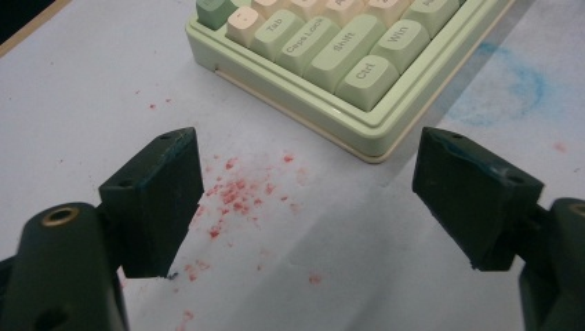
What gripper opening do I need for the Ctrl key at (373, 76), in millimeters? approx. 22 mm
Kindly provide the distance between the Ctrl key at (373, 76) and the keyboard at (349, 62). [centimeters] approx. 1.5 cm
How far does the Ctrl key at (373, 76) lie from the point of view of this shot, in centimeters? approx. 12.1 cm
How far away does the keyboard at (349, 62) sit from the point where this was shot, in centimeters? approx. 13.1 cm
